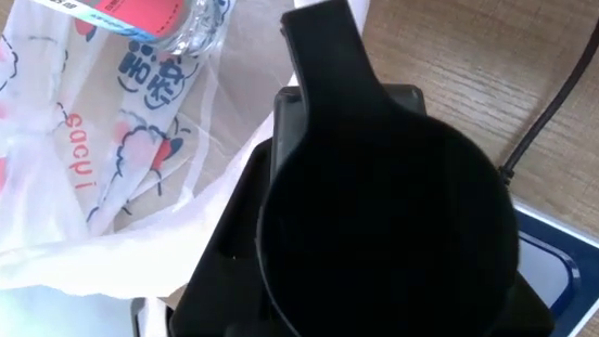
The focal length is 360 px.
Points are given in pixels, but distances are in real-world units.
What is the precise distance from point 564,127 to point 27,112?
0.36 m

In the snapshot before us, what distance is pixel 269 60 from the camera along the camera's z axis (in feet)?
0.84

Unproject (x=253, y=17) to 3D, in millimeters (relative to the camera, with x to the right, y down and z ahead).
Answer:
(-33, -110, 256)

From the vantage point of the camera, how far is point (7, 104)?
25.5 centimetres

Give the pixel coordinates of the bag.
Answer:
(54, 180)

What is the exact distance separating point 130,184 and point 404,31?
0.24 meters

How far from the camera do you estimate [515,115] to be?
0.21 meters

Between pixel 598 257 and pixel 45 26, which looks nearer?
pixel 598 257

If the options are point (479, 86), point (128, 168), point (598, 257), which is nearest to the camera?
point (598, 257)

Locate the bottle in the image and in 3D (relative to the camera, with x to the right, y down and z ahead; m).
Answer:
(119,1), at (-0.093, -0.087, 0.183)

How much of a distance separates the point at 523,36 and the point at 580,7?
0.100ft

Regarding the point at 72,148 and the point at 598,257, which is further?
the point at 72,148

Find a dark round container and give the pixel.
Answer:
(391,234)

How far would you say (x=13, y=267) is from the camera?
0.19 metres

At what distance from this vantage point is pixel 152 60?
0.28 m

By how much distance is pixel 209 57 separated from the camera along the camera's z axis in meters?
0.27

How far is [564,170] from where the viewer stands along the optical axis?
200 millimetres

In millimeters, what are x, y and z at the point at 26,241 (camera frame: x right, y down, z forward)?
(-189, 50, 243)

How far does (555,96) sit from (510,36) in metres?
0.04

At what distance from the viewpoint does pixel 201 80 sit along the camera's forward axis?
270mm
